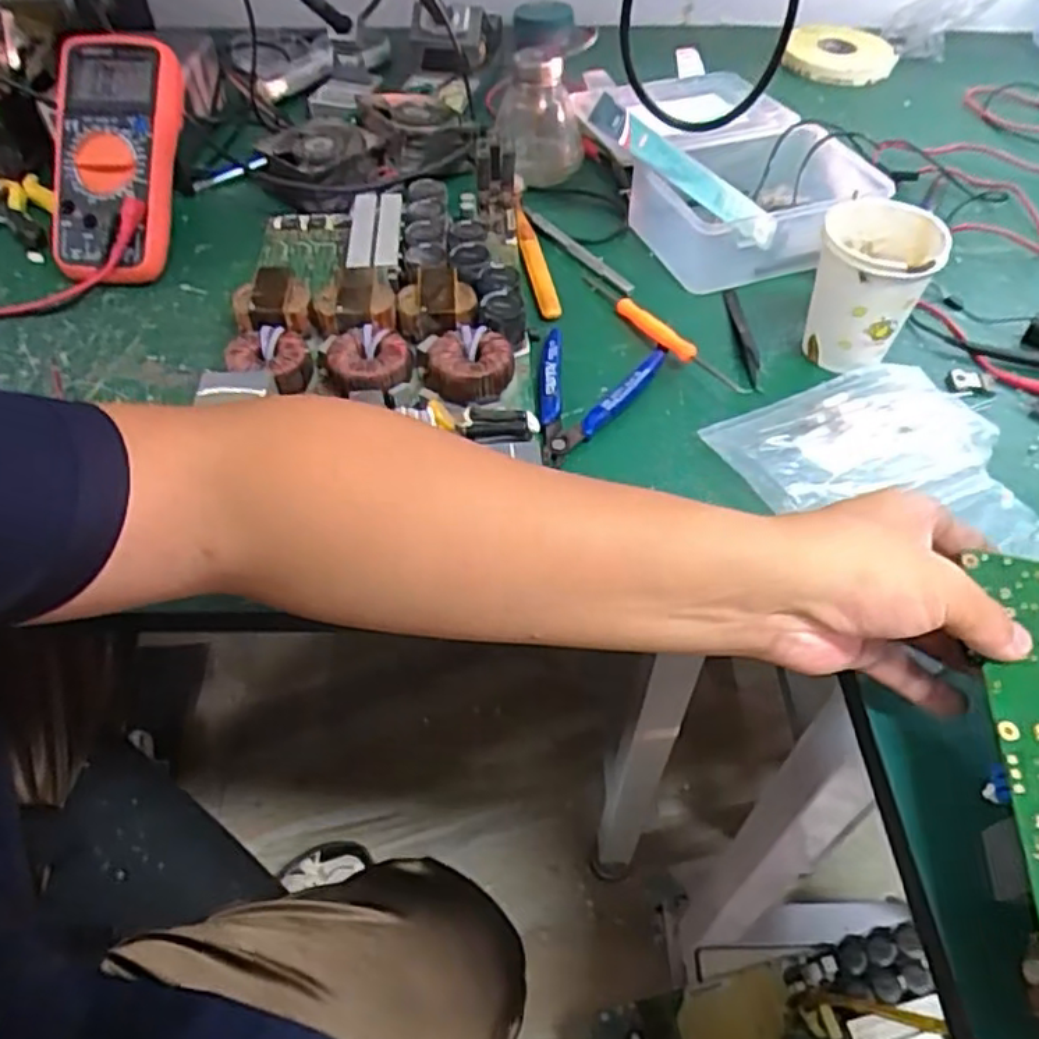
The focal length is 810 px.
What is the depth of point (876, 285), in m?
0.487
